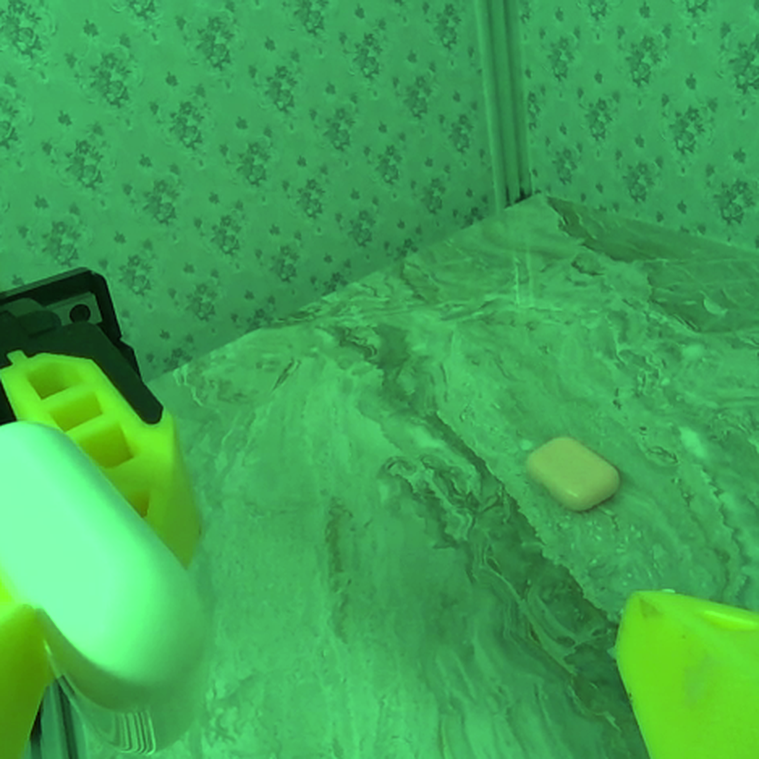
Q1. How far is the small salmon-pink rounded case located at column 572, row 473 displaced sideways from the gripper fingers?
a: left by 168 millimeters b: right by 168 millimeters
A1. b

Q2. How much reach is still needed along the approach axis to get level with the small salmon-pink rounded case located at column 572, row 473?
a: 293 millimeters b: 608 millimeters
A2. a

